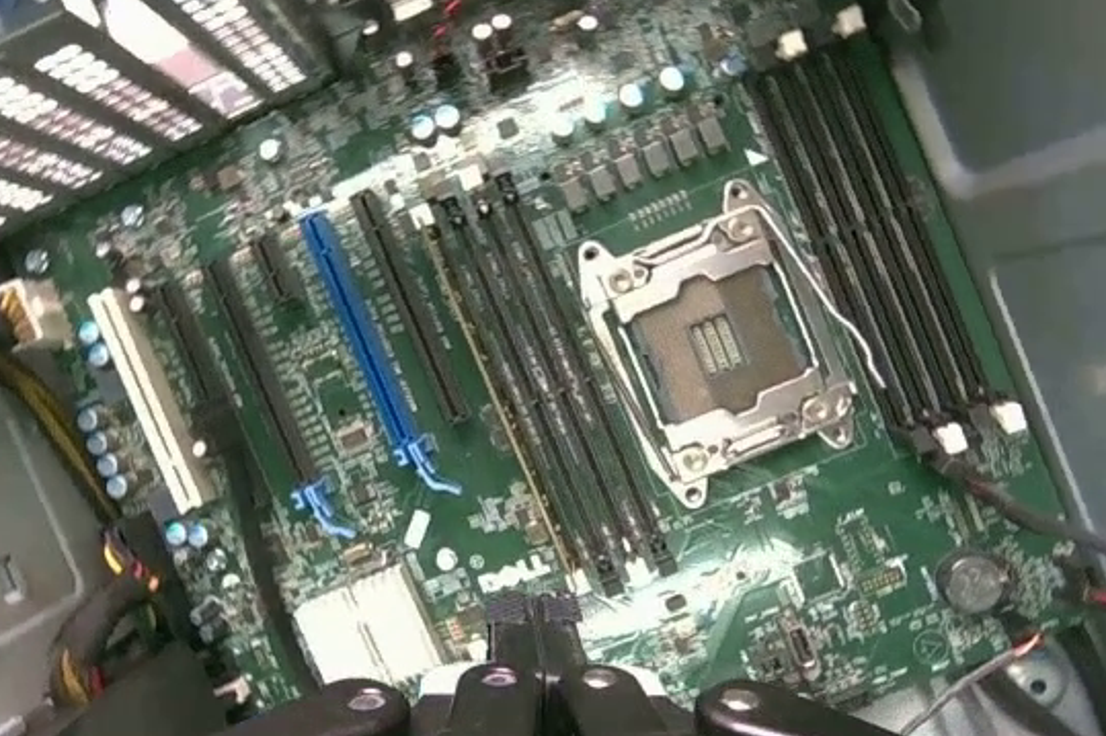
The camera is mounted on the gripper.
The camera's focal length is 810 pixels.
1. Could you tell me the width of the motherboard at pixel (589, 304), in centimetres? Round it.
Close to 31 cm.
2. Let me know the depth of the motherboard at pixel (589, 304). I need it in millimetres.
It's roughly 290 mm from the lens.
